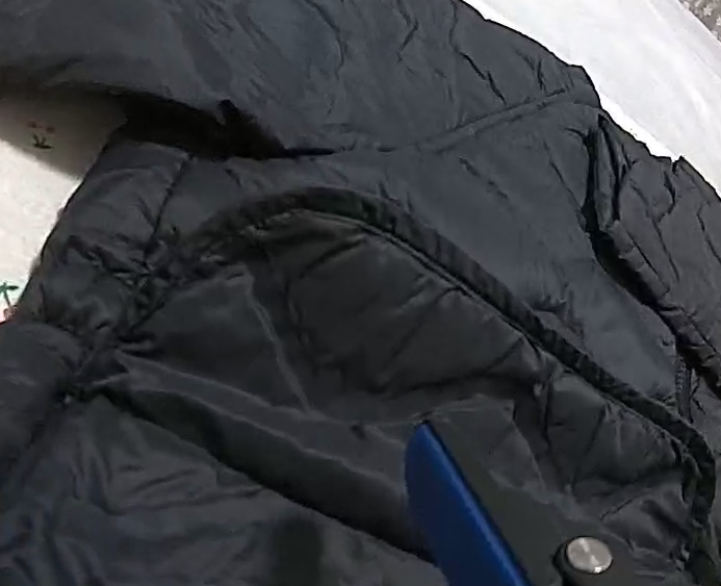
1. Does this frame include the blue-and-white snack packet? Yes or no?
No.
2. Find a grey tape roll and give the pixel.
I can't find the grey tape roll in this picture.
3. Where in the image can you see the large black puffer jacket?
(x=320, y=252)
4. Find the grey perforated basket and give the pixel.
I don't see the grey perforated basket anywhere in the frame.
